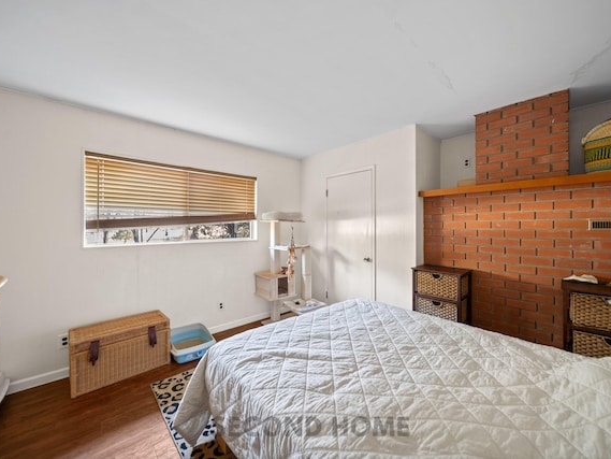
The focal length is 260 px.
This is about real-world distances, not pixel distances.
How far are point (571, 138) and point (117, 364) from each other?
15.1 ft

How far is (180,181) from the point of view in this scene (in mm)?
3021

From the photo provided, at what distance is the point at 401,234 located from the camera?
2941mm

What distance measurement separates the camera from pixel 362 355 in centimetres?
138

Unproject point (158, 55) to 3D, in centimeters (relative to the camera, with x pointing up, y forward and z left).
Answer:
(111, 166, 93)

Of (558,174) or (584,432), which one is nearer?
(584,432)

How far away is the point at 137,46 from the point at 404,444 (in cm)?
236

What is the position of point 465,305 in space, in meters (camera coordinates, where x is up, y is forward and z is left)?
(-0.77, 2.55, -1.62)

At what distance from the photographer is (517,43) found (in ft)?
5.01

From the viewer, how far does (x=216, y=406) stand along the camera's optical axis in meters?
1.34

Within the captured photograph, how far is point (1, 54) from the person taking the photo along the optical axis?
1.68 m

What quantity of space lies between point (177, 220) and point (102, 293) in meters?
0.98

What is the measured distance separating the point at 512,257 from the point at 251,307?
3.09 m

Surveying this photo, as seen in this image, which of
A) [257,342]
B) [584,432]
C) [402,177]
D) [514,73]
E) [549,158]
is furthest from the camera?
[402,177]

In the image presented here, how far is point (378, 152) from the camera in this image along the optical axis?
10.3 ft

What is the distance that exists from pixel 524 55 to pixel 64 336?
13.6ft

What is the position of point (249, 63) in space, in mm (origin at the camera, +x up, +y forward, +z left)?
(1122, 1753, 374)

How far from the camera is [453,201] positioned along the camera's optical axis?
9.08 feet

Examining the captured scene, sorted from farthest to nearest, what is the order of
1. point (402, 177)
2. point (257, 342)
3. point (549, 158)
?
point (402, 177) → point (549, 158) → point (257, 342)

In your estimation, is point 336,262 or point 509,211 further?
point 336,262

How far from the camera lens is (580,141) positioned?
2.31m

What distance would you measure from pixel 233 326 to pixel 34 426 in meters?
1.84

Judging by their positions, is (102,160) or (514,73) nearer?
(514,73)
